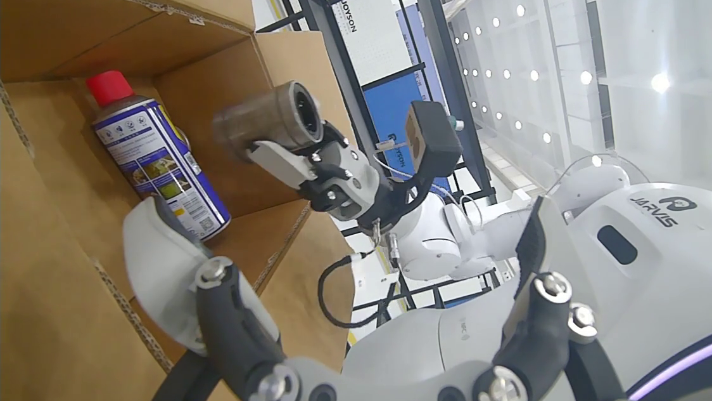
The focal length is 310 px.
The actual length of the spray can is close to 19 cm.
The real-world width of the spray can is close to 7 cm.
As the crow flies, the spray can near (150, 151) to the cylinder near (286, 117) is 16 cm.
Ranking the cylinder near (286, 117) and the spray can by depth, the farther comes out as the spray can.
